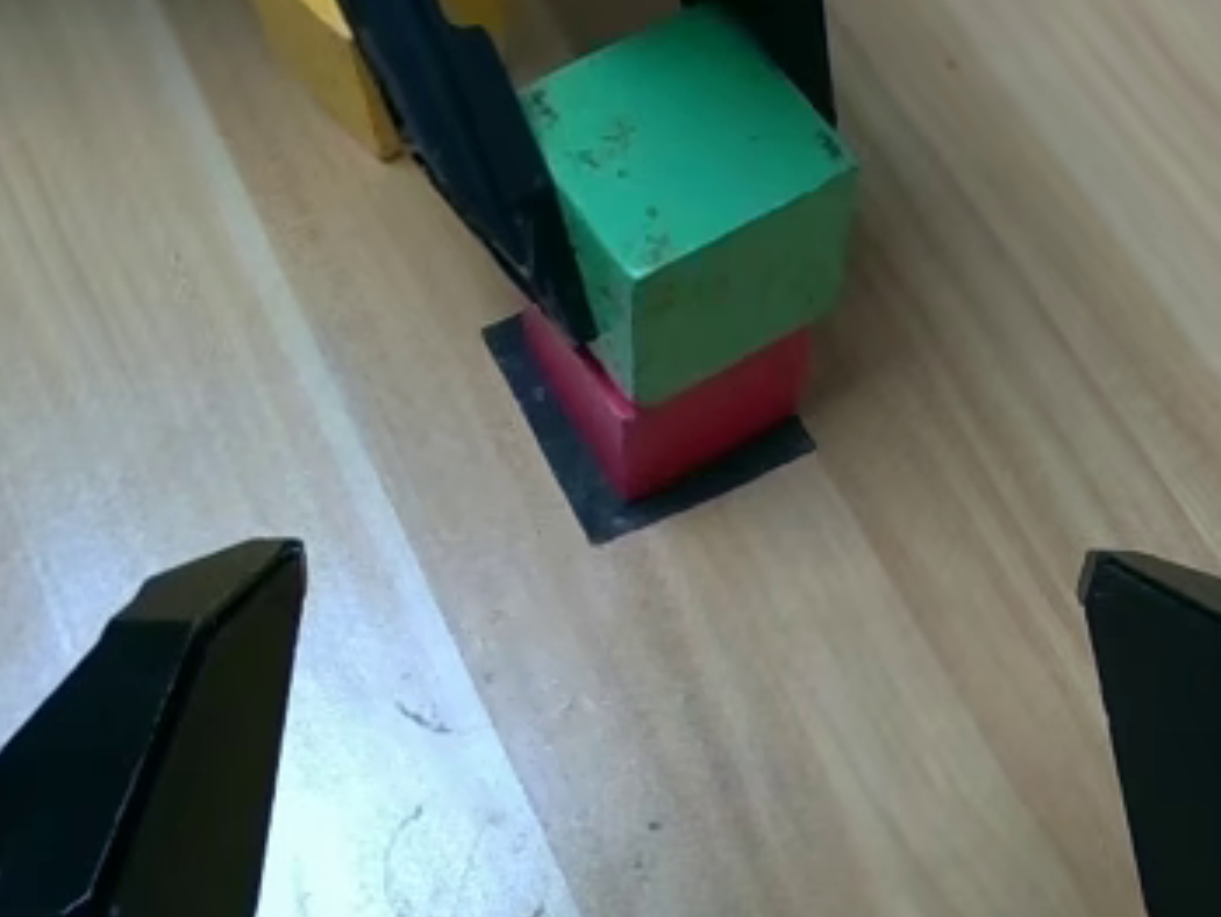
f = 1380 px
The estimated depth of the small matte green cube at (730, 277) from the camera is 8.2 inches.
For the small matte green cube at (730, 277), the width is 1.7 inches.
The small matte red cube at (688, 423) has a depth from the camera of 9.8 inches.
